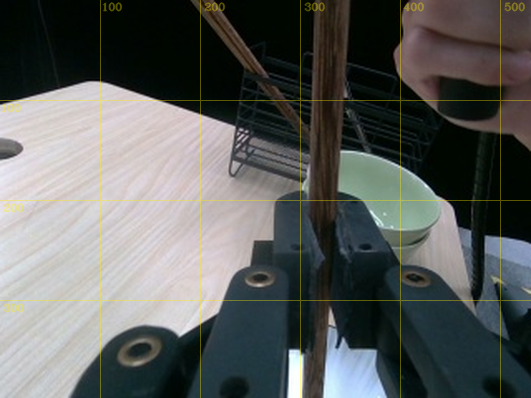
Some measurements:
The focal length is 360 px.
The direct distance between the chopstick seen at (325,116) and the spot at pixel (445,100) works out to 101 mm.
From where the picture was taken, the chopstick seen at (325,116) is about 87 mm away.
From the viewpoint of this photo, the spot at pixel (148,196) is 378 mm away.
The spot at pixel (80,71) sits 1396 mm from the camera.
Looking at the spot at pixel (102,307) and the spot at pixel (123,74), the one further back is the spot at pixel (123,74).
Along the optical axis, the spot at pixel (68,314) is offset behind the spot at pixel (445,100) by 93 mm.
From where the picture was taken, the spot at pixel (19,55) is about 1282 mm away.
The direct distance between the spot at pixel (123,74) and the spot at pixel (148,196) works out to 1143 mm.
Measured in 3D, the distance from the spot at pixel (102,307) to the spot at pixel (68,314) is 21 mm.
